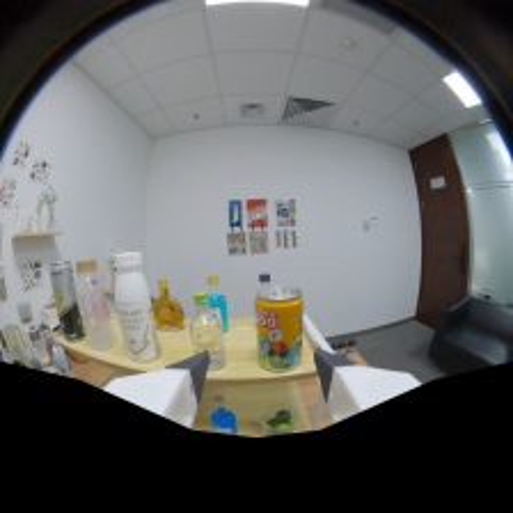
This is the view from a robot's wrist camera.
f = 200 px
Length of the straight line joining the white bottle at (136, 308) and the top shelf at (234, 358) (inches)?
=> 5.7 in
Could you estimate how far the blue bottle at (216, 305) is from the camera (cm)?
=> 31.7 cm
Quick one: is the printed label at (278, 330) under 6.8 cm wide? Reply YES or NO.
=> YES
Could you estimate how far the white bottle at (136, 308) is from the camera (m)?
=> 0.211 m
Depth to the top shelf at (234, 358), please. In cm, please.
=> 24.4 cm
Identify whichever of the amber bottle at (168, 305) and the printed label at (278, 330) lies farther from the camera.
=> The amber bottle
